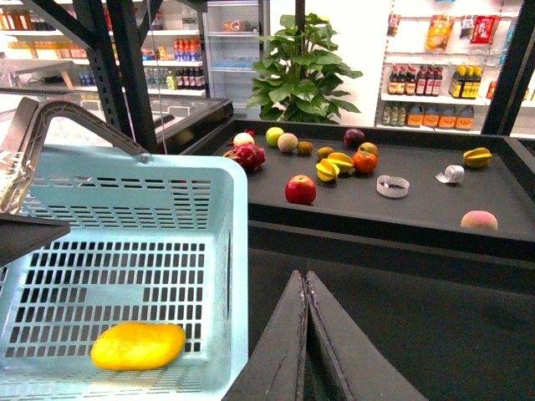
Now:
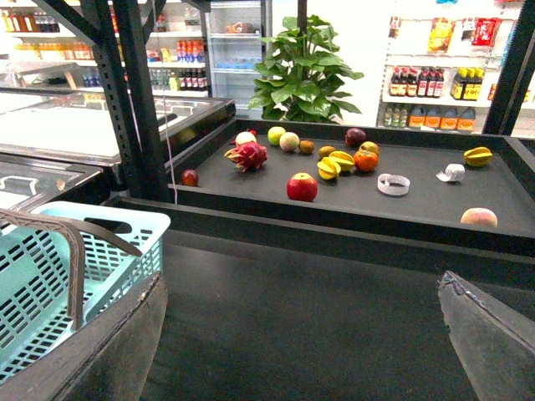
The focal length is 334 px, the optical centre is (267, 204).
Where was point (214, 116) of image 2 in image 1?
[212, 117]
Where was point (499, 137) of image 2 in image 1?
[498, 137]
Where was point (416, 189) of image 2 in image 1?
[416, 191]
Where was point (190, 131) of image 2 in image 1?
[187, 132]
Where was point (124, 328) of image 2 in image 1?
on the gripper
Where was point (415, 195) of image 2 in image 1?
[414, 197]
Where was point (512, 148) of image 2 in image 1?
[512, 148]
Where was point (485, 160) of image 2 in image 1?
[484, 161]
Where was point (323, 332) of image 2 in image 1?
hidden
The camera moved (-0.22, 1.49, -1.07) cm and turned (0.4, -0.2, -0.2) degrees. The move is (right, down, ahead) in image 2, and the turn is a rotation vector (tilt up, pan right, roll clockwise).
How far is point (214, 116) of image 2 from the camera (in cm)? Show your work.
Match in image 1: (212, 117)
Lens distortion: small
Without the rotation = (212, 117) rotated by (-0.4, 0.2, 0.2) degrees = (214, 119)
Parallax in y = 119 − 116 = 3 px, too small to triangulate
Estimated depth ≈ 150.2 cm
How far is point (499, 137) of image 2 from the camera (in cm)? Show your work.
Match in image 1: (498, 137)
Lens distortion: small
Without the rotation = (498, 137) rotated by (-0.4, 0.2, 0.2) degrees = (500, 140)
Parallax in y = 140 − 137 = 3 px, too small to triangulate
Estimated depth ≈ 130.0 cm
